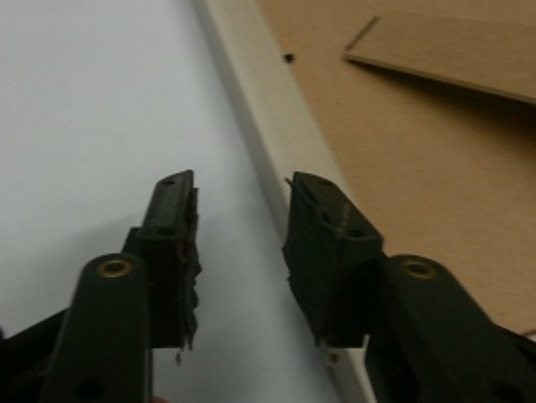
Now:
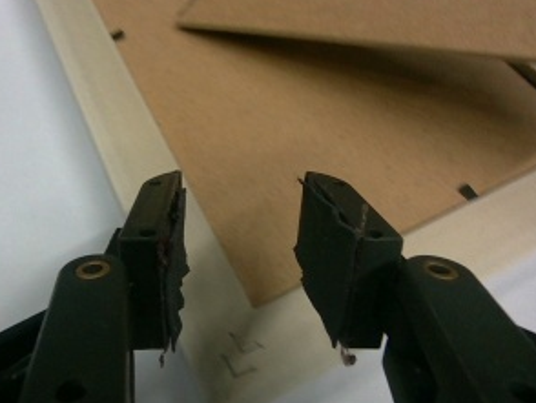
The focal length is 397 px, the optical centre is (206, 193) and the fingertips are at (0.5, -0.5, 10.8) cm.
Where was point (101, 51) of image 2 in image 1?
[274, 73]
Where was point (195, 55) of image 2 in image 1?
[365, 91]
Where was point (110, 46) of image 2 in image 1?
[283, 69]
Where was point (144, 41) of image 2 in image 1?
[314, 68]
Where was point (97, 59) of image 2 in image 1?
[271, 79]
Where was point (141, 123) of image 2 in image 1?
[310, 144]
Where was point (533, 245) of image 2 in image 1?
out of view
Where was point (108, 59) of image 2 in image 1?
[281, 81]
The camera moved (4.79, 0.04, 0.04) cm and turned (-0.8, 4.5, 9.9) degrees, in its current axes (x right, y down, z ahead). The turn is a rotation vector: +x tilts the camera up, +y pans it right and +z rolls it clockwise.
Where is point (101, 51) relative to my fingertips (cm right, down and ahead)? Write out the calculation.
Same point in image 1: (274, 73)
Lens distortion: small
Without the rotation = (274, 73) rotated by (0.8, -4.5, -9.9) degrees = (221, 61)
Parallax in x = 221 - 101 = 120 px
Pixels from centre = 221 - 206 = 15 px
Depth = (focal length * move right - pixels from centre * move ahead) / parallax = (397 * 4.79 - 15 * 0.04) / 120 = (1901.63 - 0.6) / 120 = 1901.03 / 120 = 15.8 cm
Right of the camera = (x - centre x) * depth / focal length = (101 - 206) * 15.8 / 397 = -4.2 cm
Down from the camera = (y - centre y) * depth / focal length = (51 - 193) * 15.8 / 397 = -5.7 cm
Offset = (right, down, depth) - fingertips = (-4.2, -5.7, 15.8) - (0.5, -0.5, 10.8) = (-4.7, -5.2, 5.0) cm
Between the fingers? no
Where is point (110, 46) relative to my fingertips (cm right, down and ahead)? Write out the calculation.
Same point in image 1: (283, 69)
Lens distortion: small
Without the rotation = (283, 69) rotated by (0.8, -4.5, -9.9) degrees = (229, 55)
Parallax in x = 229 - 110 = 119 px
Pixels from centre = 229 - 206 = 23 px
Depth = (focal length * move right - pixels from centre * move ahead) / parallax = (397 * 4.79 - 23 * 0.04) / 119 = (1901.63 - 0.92) / 119 = 1900.71 / 119 = 16.0 cm
Right of the camera = (x - centre x) * depth / focal length = (110 - 206) * 16.0 / 397 = -3.9 cm
Down from the camera = (y - centre y) * depth / focal length = (46 - 193) * 16.0 / 397 = -5.9 cm
Offset = (right, down, depth) - fingertips = (-3.9, -5.9, 16.0) - (0.5, -0.5, 10.8) = (-4.4, -5.4, 5.2) cm
Between the fingers? no
